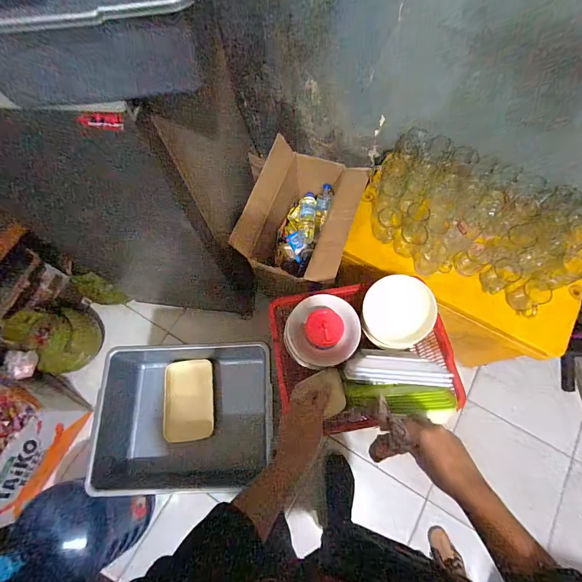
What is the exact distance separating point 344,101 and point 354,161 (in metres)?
0.207

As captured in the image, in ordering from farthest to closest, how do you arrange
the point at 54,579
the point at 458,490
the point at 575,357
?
the point at 575,357
the point at 54,579
the point at 458,490

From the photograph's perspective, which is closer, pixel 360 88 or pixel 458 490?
pixel 458 490

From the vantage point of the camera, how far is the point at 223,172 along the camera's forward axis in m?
1.146

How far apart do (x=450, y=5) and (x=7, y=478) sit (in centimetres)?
188.6

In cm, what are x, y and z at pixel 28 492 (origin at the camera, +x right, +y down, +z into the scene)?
(-94.1, 72.2, 114.6)

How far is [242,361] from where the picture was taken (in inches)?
34.39

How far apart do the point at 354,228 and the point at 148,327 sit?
103.6 cm

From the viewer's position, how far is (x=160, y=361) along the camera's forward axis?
33.34 inches

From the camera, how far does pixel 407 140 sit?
3.395ft

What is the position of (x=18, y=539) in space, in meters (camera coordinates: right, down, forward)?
(-0.704, 0.644, 0.826)

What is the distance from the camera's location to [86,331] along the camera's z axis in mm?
1361

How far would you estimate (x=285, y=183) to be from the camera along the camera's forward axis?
3.951 ft

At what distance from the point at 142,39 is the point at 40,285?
96.4cm

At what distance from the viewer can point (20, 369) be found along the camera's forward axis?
1.181 meters

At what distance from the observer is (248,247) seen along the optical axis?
4.010 ft

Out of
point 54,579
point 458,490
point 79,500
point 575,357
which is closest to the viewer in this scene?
point 458,490

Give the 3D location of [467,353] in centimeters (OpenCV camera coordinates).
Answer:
(69.0, 24.3, 125.1)

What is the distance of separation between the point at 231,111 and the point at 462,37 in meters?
0.696

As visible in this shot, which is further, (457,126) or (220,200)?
(220,200)

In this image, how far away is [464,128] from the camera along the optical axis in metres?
0.982

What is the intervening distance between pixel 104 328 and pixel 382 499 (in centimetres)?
132.2
